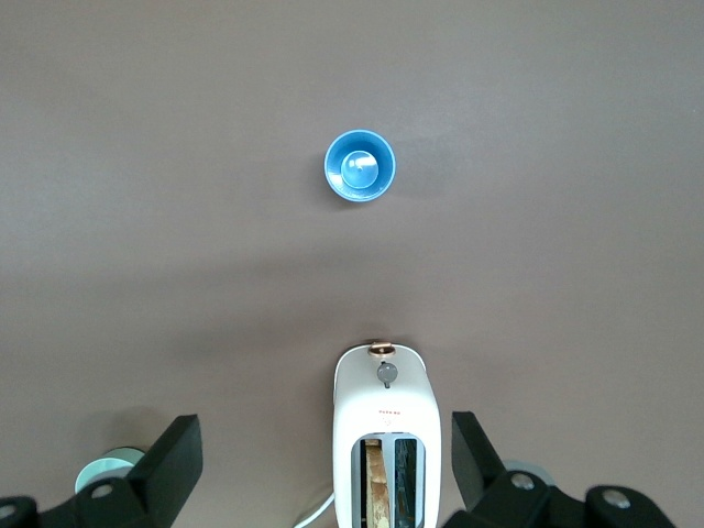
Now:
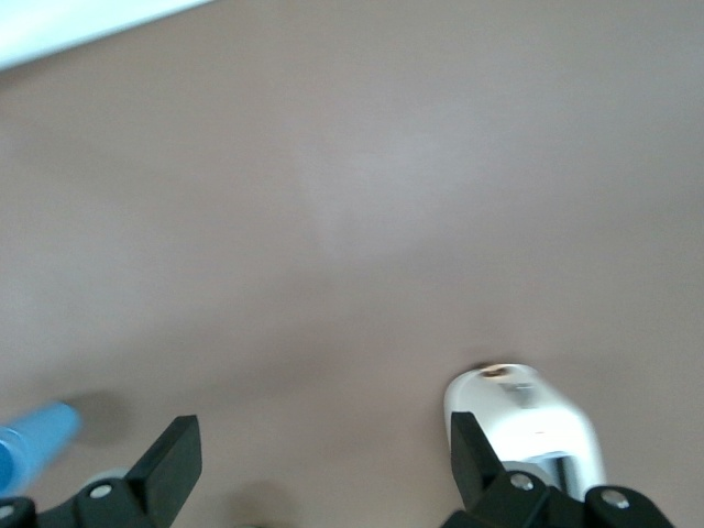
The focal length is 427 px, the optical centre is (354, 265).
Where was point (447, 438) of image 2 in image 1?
[330, 404]
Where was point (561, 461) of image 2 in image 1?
[412, 443]
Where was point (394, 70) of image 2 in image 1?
[345, 27]
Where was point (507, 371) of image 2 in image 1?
[395, 351]
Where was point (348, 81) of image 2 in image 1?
[296, 29]
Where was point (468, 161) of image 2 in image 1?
[402, 136]
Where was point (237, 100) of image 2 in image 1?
[180, 25]
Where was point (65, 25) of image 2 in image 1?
out of view
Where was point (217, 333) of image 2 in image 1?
[125, 257]
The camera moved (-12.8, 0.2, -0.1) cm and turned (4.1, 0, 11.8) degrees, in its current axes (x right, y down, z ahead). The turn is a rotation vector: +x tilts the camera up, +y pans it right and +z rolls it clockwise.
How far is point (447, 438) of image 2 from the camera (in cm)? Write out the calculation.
Match in image 1: (330, 404)
Lens distortion: small
With the camera's turn undone = (330, 404) rotated by (-4.1, 0, -11.8) degrees = (362, 441)
Disparity in x = 362 − 447 = -85 px
Pixels from centre = 362 − 354 = 8 px
Depth = (focal length × move right − pixels from centre × move ahead) / disparity = (427 × (-12.8) − 8 × (-0.1)) / (-85) = (-5465.6 − (-0.8)) / (-85) = -5464.8 / (-85) = 64.3 cm
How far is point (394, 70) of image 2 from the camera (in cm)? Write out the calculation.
Match in image 1: (345, 27)
Lens distortion: small
With the camera's turn undone = (345, 27) rotated by (-4.1, 0, -11.8) degrees = (302, 72)
Disparity in x = 302 − 394 = -92 px
Pixels from centre = 302 − 354 = -52 px
Depth = (focal length × move right − pixels from centre × move ahead) / disparity = (427 × (-12.8) − (-52) × (-0.1)) / (-92) = (-5465.6 − 5.2) / (-92) = -5470.8 / (-92) = 59.5 cm
